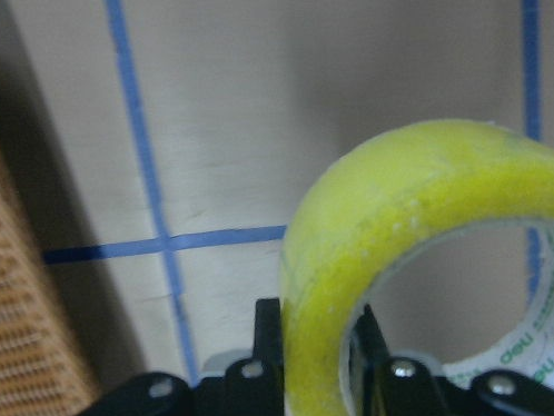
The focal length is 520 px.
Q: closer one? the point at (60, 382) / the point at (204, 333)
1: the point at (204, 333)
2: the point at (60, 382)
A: 2
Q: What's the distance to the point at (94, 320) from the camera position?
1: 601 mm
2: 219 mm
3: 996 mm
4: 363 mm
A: 4
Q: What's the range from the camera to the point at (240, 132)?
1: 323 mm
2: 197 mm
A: 1
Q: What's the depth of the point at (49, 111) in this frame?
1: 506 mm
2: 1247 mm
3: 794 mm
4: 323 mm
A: 4
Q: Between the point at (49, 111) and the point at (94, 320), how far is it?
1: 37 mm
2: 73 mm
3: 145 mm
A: 3
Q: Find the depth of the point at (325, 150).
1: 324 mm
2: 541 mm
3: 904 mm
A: 1
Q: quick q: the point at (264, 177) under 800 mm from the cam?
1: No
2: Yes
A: 2
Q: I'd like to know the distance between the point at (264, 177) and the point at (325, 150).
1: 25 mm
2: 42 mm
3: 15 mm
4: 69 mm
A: 2
